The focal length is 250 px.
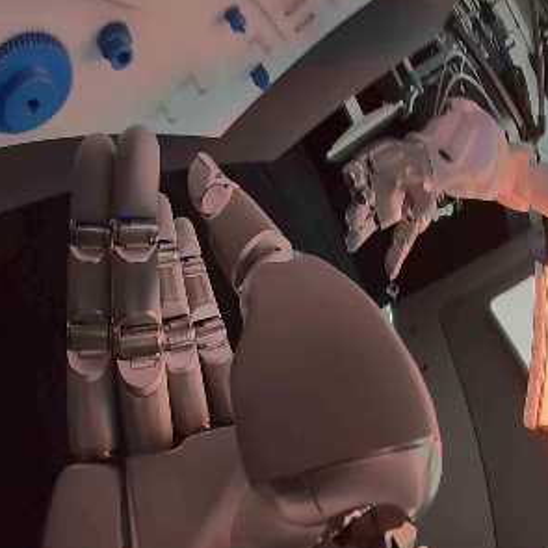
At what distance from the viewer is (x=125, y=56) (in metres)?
0.12

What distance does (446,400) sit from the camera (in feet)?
4.93

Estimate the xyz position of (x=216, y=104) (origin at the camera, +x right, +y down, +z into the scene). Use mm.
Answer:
(-71, -174, 287)

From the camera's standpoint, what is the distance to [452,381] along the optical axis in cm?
159.3

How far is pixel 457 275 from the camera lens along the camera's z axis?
2514 mm

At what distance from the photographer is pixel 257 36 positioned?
0.694ft

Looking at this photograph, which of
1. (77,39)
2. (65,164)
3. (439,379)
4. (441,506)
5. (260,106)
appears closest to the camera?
(77,39)

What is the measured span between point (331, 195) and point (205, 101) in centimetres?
257.3

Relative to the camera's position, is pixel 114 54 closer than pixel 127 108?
Yes

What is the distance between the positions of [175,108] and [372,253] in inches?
115.27

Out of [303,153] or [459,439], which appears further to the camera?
[303,153]

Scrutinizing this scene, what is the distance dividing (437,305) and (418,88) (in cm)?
195.7

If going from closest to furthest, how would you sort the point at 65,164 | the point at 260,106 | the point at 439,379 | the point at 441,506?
the point at 65,164 → the point at 260,106 → the point at 441,506 → the point at 439,379

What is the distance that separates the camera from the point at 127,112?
19.0 cm

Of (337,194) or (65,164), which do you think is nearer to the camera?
(65,164)

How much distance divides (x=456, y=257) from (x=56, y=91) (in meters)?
3.35

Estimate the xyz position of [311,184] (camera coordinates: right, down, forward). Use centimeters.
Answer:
(33.2, -62.7, 214.8)

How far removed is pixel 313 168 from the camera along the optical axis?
2473 mm

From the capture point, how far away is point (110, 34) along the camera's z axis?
0.344 feet

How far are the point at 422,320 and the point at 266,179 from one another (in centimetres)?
210.2

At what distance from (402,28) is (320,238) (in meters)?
1.49

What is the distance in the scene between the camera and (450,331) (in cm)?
199.2

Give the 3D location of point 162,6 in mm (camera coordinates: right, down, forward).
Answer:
(-71, -146, 121)
